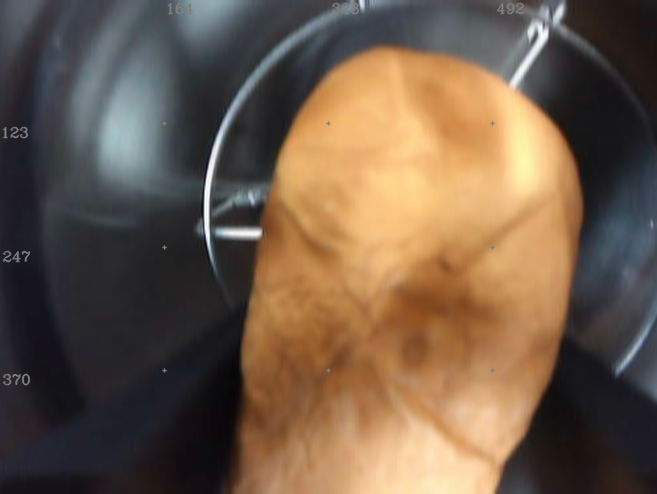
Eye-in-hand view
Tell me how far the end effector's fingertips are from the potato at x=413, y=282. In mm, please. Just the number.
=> 40
